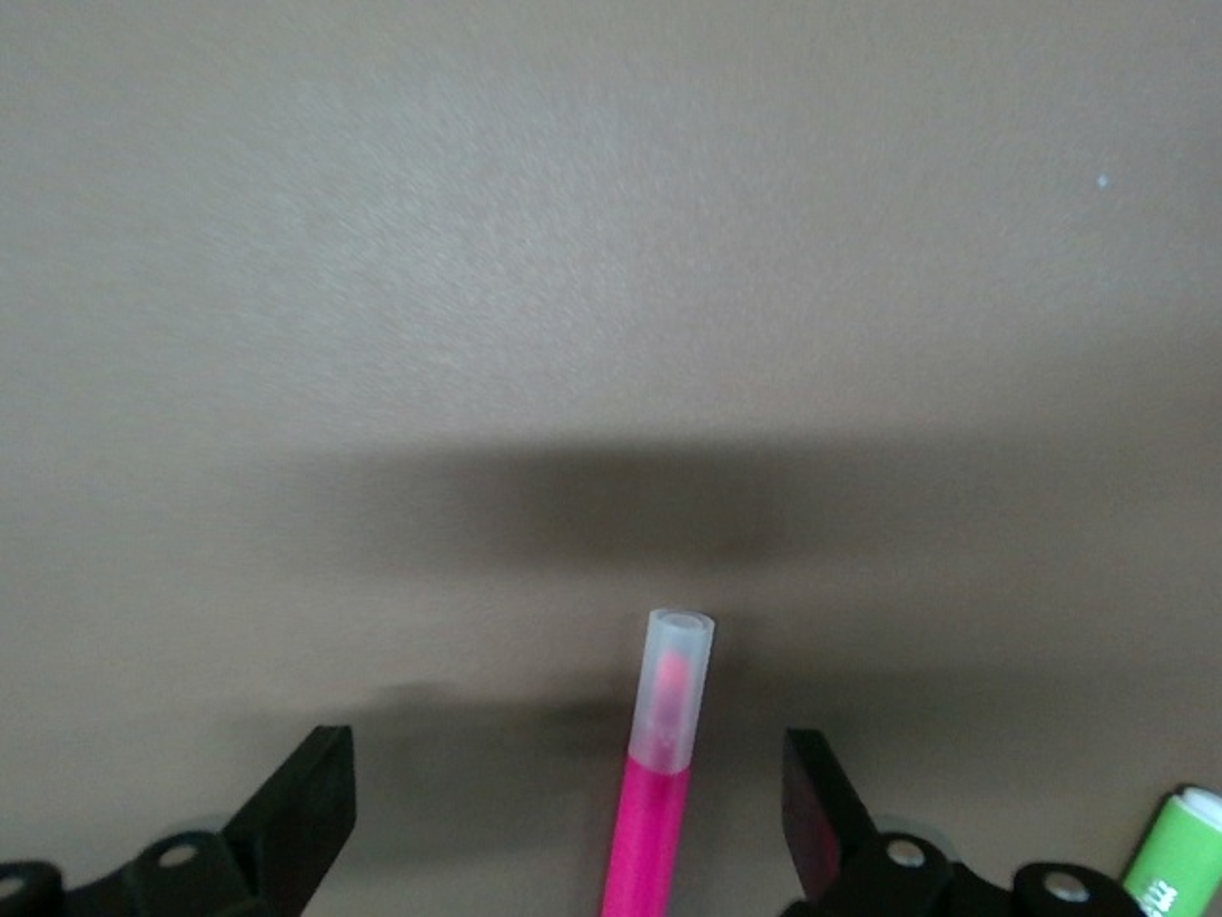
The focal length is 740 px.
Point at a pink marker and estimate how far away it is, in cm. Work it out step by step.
Pixel: (669, 692)
Edges: (626, 760), (688, 770)
Apparent span = sqrt((688 - 626)**2 + (770 - 760)**2) = 63 px
Physical span ~ 1.5 cm
Depth = focal length * physical span / apparent span = 740 * 1.5 / 63 = 17.6 cm
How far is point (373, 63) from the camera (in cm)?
15.5
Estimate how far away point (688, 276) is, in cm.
16.4
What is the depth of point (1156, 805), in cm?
18.8
